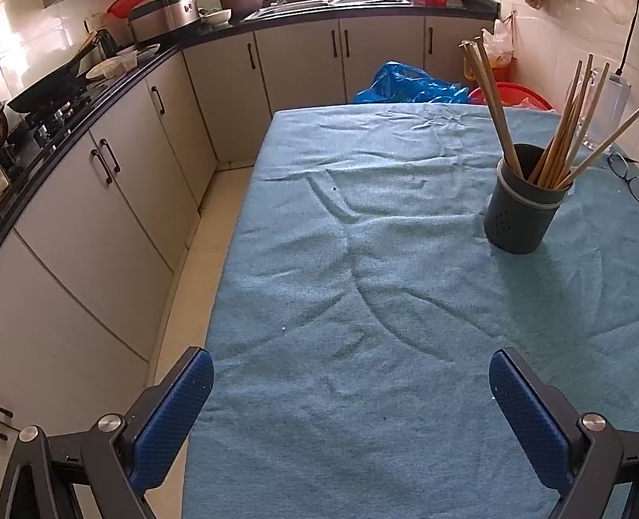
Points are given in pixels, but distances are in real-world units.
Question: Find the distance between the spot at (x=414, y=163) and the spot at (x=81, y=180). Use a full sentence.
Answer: Measured point to point, the spot at (x=414, y=163) and the spot at (x=81, y=180) are 86cm apart.

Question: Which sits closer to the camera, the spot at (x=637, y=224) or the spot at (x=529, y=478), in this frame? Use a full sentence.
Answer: When the spot at (x=637, y=224) and the spot at (x=529, y=478) are compared by distance to the camera, the closer is the spot at (x=529, y=478).

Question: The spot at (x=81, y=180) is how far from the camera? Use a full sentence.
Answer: From where the picture was taken, the spot at (x=81, y=180) is about 75cm away.

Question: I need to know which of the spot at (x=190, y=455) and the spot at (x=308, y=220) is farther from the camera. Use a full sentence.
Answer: Of the pair the spot at (x=190, y=455) and the spot at (x=308, y=220), the one farther out is the spot at (x=308, y=220).

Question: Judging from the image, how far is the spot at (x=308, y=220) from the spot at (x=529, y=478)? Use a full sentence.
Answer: Between the spot at (x=308, y=220) and the spot at (x=529, y=478), the distance is 36cm.

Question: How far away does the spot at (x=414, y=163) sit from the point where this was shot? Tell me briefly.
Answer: The spot at (x=414, y=163) appears at a camera distance of 45cm.

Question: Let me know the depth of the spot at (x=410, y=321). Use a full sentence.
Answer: The estimated depth of the spot at (x=410, y=321) from the camera is 30cm.

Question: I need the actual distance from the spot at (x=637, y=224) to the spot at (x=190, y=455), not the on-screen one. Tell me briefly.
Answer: The spot at (x=637, y=224) and the spot at (x=190, y=455) are 63cm apart.

